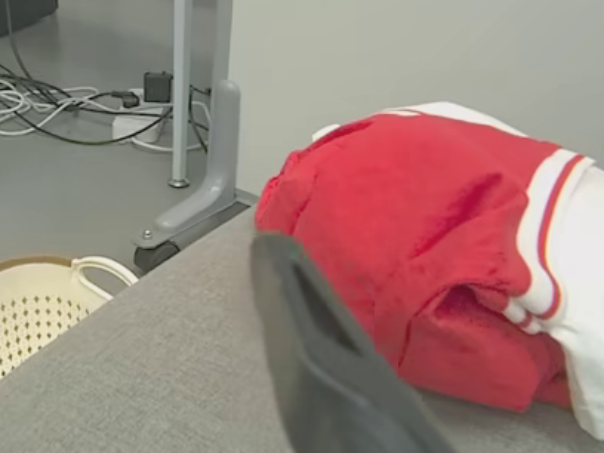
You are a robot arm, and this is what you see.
(1) Depth reading at pixel (360,268)?
Solution: Close to 29.5 centimeters.
(2) Depth reading at pixel (99,295)?
Solution: Close to 77.9 centimeters.
(3) Depth reading at pixel (570,116)?
Solution: Close to 84.5 centimeters.
